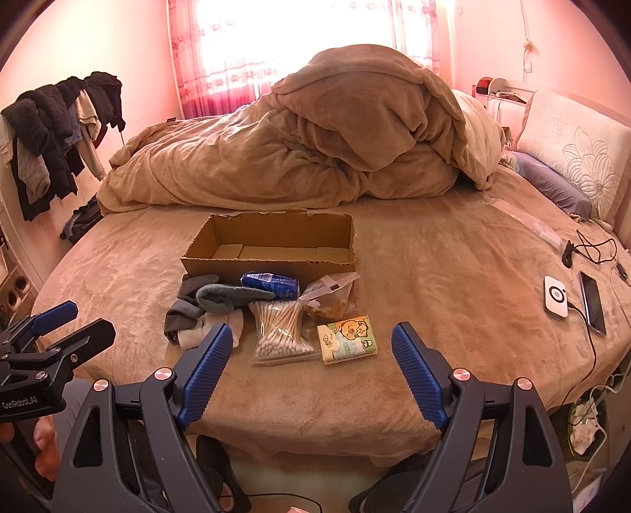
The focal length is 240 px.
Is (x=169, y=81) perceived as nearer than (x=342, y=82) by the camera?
No

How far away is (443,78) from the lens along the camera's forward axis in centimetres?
191.3

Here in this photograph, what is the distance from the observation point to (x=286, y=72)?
2.08m

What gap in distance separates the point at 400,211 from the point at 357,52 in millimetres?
355

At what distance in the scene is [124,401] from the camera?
5.7 cm

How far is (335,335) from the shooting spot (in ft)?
0.89

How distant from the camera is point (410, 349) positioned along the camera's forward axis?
0.10 metres

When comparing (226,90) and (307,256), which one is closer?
(307,256)

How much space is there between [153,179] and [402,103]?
680mm

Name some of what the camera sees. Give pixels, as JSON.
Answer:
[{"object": "heaped blanket", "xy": [335, 138]}, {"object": "clear cotton-swab bag", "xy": [280, 330]}]

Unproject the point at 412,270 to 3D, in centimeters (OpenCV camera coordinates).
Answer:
(16.2, 1.9, 36.9)

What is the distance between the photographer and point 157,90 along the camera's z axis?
1.85 metres

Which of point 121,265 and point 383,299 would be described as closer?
point 383,299

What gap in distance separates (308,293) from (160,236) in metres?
0.45

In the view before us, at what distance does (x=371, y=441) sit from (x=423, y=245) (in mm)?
342

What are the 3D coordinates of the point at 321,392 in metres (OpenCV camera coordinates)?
(0.011, 0.152, 0.248)

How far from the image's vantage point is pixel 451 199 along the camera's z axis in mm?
570

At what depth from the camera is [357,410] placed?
229mm
